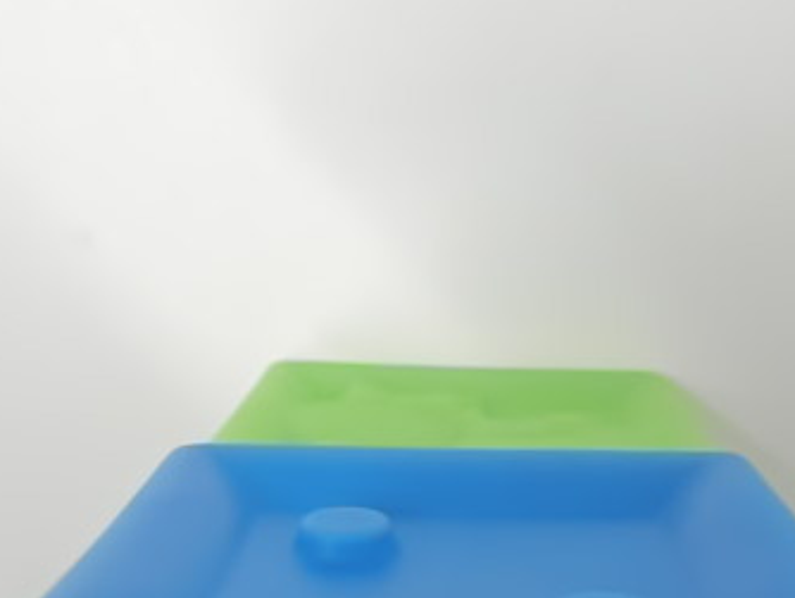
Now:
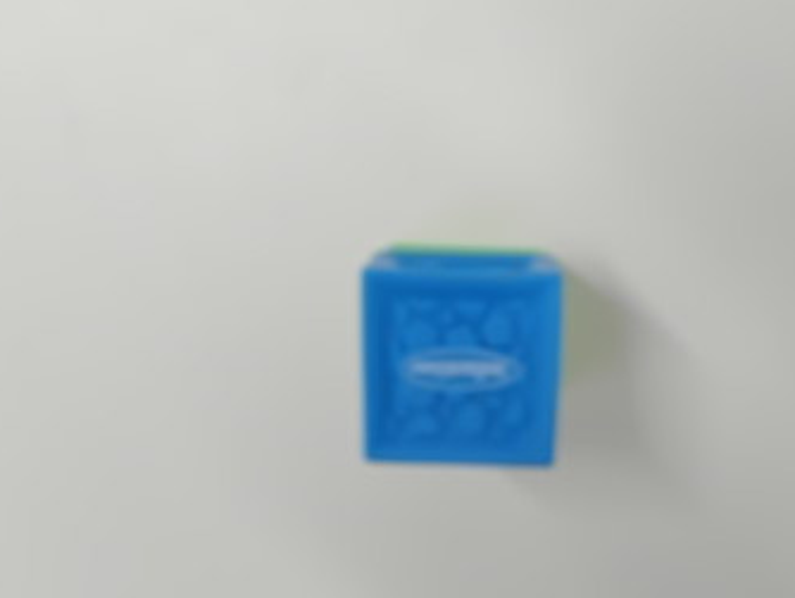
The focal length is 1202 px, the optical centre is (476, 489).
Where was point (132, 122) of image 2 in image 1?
out of view
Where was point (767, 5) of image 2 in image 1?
out of view
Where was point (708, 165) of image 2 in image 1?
out of view
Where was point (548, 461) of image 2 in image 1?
out of view
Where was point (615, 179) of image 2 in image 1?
out of view
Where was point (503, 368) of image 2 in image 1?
out of view
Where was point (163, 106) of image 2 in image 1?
out of view
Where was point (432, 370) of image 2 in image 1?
out of view
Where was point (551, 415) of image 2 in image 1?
out of view
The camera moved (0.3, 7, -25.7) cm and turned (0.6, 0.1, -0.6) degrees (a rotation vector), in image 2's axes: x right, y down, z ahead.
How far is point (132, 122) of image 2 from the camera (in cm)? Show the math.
In image 1: out of view, so can't triangulate
Depth by eye: about 40.6 cm
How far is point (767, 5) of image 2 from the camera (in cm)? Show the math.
In image 1: out of view, so can't triangulate
Depth by eye: about 39.5 cm
